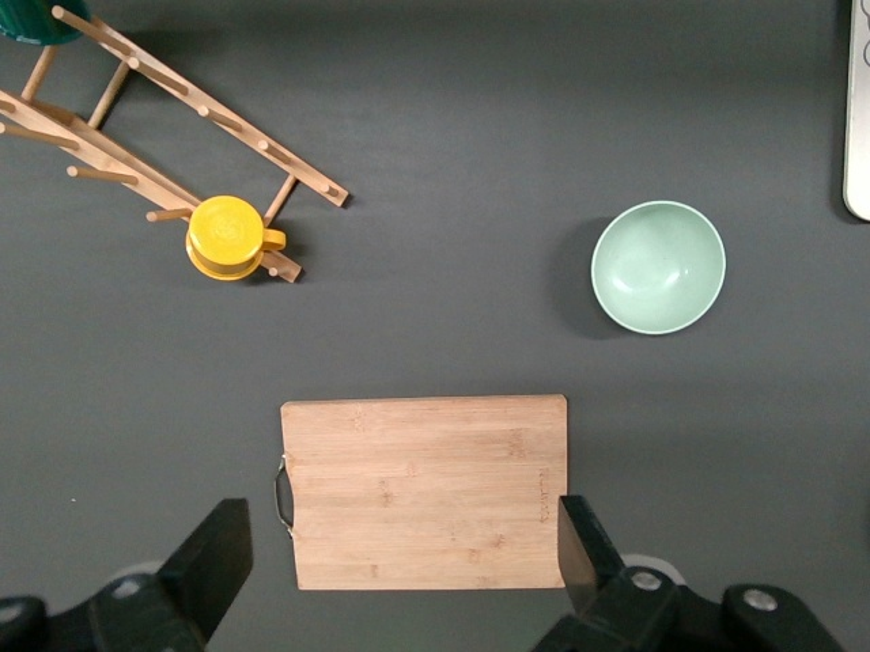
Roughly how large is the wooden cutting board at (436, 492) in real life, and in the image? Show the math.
True size ≈ 32.3 cm
Opposite edges: (294, 495), (566, 491)
Size in the image = √((566 − 294)² + (495 − 491)²) = 272 px
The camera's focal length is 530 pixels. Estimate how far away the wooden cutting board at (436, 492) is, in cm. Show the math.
Depth = focal length × true size ÷ size in the image = 530 × 32.3 ÷ 272 = 62.9 cm
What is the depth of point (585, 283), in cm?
59.1
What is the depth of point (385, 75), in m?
0.57
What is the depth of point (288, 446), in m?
0.62
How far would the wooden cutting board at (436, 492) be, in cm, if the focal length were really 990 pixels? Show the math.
Depth = focal length × true size ÷ size in the image = 990 × 32.3 ÷ 272 = 117.6 cm
